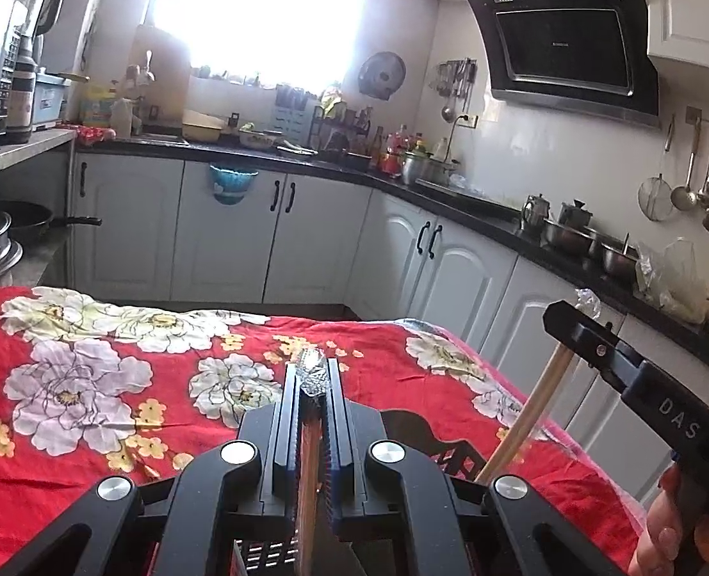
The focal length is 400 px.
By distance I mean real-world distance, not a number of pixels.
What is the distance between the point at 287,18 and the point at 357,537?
7.469 ft

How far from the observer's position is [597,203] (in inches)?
52.33

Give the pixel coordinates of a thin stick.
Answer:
(306, 511)

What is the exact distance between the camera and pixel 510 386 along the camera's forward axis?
0.599m

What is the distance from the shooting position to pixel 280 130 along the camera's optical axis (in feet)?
6.298

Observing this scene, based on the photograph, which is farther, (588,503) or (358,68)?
(358,68)

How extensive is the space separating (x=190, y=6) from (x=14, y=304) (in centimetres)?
188.4

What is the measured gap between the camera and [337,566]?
0.169 m

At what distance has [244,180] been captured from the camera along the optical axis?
4.413 ft

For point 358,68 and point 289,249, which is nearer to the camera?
point 289,249

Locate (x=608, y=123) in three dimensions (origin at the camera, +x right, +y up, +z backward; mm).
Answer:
(1053, 649, -1253)

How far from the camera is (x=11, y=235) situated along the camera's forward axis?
0.767 m

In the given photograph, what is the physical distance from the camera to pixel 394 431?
8.39 inches

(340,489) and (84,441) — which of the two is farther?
(84,441)

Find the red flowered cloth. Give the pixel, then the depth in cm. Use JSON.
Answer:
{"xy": [50, 421], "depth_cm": 27.1}

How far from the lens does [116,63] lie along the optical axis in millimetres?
1360

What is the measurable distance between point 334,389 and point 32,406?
356 mm

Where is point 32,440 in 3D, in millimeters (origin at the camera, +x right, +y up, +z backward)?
(-281, -139, -244)

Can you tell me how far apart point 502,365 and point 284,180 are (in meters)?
1.046
